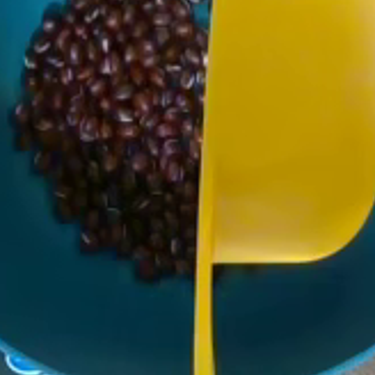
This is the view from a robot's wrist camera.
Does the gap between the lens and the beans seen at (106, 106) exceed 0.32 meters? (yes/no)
No.
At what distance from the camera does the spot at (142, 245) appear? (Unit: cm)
24 centimeters.
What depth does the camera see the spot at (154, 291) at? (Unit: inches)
9 inches.
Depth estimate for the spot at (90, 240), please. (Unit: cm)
24 centimeters.
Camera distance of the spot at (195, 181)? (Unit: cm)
24 centimeters.
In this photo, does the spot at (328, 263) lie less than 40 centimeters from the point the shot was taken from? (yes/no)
Yes.
